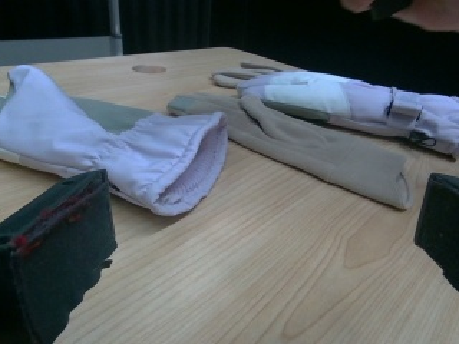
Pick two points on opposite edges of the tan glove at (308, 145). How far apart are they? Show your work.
Real span: about 23.5 cm
Edge pixels: (179, 96), (409, 184)
Span in pixels = sqrt((409 - 179)^2 + (184 - 96)^2) = 246 px
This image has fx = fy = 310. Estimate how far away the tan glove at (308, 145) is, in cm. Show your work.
Depth = focal length * real span / span in pixels = 310 * 23.5 / 246 = 29.6 cm
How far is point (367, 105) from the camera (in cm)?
32.2
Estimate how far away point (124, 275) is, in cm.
15.4
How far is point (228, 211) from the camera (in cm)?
20.6
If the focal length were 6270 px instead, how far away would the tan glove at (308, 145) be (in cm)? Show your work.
Depth = focal length * real span / span in pixels = 6270 * 23.5 / 246 = 599.0 cm
